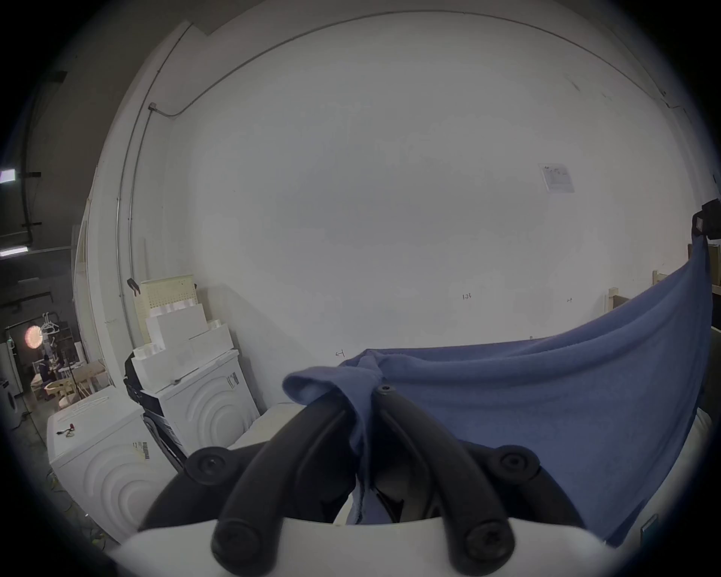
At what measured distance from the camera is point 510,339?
854 mm

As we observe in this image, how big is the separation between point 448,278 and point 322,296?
0.601 metres

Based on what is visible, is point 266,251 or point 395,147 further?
point 266,251

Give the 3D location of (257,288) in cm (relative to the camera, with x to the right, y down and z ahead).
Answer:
(-58.2, -0.7, 111.2)

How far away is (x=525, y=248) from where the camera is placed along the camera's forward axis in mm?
789

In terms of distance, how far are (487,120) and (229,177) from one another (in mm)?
1518

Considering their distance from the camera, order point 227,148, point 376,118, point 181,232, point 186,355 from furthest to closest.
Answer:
point 181,232
point 227,148
point 376,118
point 186,355

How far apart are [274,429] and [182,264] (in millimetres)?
1349

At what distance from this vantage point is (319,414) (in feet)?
0.239

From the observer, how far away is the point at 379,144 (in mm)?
875

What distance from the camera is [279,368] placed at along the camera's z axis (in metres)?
1.151

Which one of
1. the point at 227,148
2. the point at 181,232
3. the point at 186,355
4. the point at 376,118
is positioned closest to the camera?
the point at 186,355

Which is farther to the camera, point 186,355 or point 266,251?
point 266,251

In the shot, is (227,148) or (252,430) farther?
(227,148)

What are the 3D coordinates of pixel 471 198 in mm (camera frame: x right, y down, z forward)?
(495, -409, 820)

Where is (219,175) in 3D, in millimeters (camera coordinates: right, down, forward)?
(-936, -757, 1090)

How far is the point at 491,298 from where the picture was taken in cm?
85.8

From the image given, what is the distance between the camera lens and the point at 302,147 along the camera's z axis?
37.61 inches

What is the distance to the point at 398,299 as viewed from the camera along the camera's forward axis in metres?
0.955

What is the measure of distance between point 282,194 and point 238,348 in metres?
0.982

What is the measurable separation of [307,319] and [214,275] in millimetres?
733

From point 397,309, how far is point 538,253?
2.448 ft

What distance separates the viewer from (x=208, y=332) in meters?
0.943
